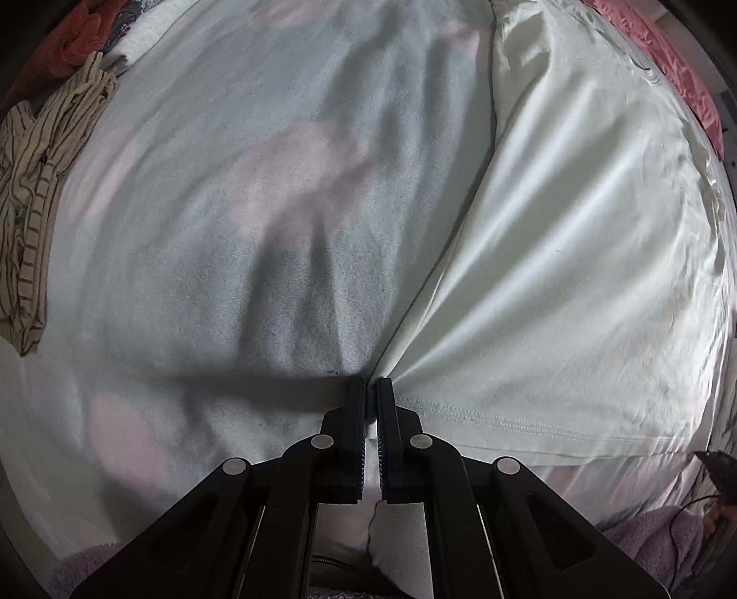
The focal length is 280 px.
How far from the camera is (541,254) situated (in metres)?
0.122

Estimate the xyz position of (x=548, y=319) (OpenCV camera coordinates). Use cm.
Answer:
(9.1, 0.4, 12.3)

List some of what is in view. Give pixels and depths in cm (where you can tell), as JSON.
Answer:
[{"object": "smooth white garment", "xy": [576, 258], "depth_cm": 12.4}, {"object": "striped garment", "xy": [42, 194]}, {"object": "bed", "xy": [240, 240], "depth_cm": 11.3}]

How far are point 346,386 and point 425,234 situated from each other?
7.5 centimetres

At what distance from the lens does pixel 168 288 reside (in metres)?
0.110

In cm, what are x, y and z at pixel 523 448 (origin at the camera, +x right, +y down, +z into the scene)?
(8.2, 7.3, 12.2)

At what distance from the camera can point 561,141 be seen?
12.6 cm

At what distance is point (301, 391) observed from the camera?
115 millimetres

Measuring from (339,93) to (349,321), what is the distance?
0.121 metres

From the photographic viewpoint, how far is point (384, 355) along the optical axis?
11.8cm

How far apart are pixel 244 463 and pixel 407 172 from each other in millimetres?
133

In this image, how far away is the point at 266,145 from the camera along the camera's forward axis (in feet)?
0.375

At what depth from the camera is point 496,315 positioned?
0.121 metres

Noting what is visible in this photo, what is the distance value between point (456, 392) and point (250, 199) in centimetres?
12.8

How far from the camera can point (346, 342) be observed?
0.117 m
